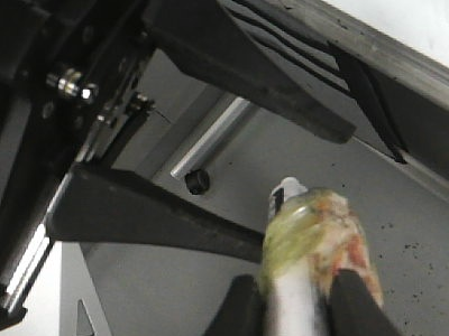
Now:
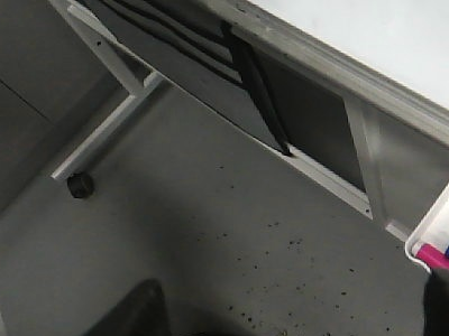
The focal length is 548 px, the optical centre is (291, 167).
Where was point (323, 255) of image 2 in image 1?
[442, 262]
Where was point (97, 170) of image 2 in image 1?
[212, 167]
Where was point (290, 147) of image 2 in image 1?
[404, 155]
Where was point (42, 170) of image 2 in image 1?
[163, 166]
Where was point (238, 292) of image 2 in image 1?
hidden
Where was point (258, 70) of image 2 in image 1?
[367, 77]
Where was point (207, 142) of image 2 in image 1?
[318, 139]
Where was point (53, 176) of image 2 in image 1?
[171, 173]
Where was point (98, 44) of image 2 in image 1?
hidden
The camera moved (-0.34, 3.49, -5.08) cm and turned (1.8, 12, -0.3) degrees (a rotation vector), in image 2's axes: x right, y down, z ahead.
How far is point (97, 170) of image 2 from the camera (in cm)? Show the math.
Same point in image 1: (212, 167)
Lens distortion: small
With the camera's turn undone = (212, 167) rotated by (-1.8, -12, 0.3) degrees = (89, 184)
Parallax in y = 184 − 170 = 14 px
Pixels from centre = 184 − 167 = 17 px
Depth = (focal length × move down − pixels from centre × move ahead) / parallax = (548 × 3.49 − 17 × (-5.08)) / 14 = (1912.52 − (-86.36)) / 14 = 1998.88 / 14 = 142.8 cm
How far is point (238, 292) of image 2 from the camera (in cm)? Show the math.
Same point in image 1: hidden, so can't triangulate
Depth by eye ≈ 121.2 cm
